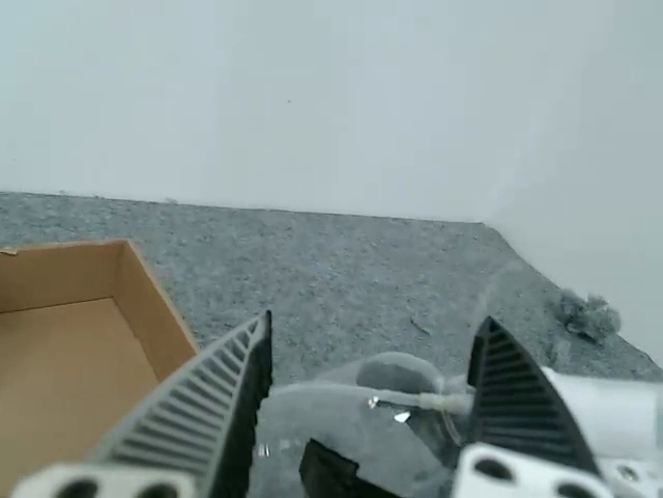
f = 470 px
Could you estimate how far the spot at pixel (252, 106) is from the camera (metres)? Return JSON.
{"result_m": 0.554}
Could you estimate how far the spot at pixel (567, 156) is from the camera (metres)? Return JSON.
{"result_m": 0.738}
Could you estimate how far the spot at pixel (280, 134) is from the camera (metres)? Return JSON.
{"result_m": 0.591}
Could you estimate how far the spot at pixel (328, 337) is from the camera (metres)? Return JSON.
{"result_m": 0.473}
